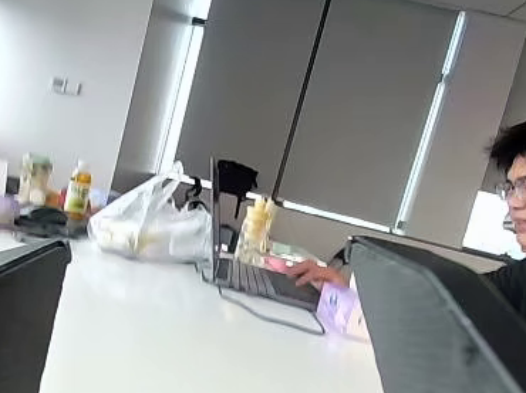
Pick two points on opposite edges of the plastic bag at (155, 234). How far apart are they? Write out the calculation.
Real span: about 16.4 cm
Opposite edges: (130, 192), (170, 260)
Apparent span = sqrt((170 - 130)^2 + (260 - 192)^2) = 79 px
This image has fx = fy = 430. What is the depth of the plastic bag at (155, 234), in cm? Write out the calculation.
Depth = focal length * real span / apparent span = 430 * 16.4 / 79 = 89.3 cm
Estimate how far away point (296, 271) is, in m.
1.028
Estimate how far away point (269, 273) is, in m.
1.035
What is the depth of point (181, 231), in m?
0.893
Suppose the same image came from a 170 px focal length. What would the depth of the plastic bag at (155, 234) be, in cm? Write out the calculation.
Depth = focal length * real span / apparent span = 170 * 16.4 / 79 = 35.3 cm
